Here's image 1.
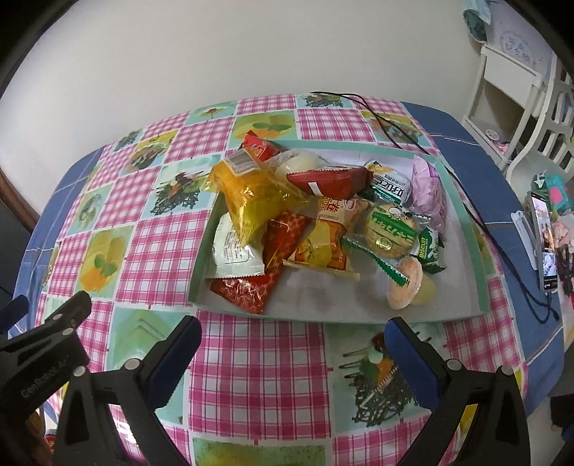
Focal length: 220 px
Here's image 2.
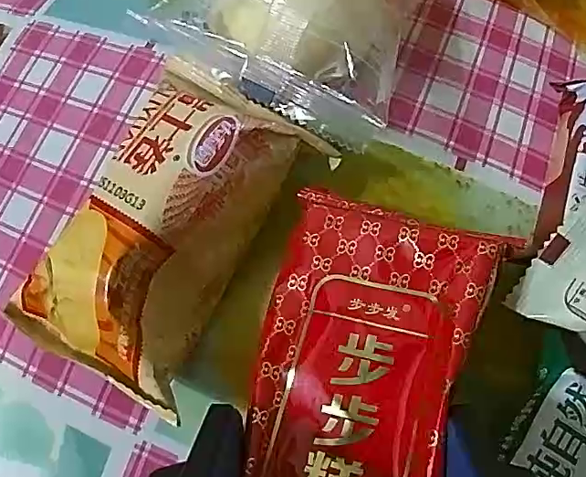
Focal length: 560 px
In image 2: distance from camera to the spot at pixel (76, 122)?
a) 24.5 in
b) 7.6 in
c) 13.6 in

b

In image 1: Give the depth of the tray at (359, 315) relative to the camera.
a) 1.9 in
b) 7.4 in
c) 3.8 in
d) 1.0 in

b

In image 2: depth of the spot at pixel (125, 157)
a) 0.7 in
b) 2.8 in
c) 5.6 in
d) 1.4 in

c

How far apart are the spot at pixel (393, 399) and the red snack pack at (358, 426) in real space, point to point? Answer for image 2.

0.4 in

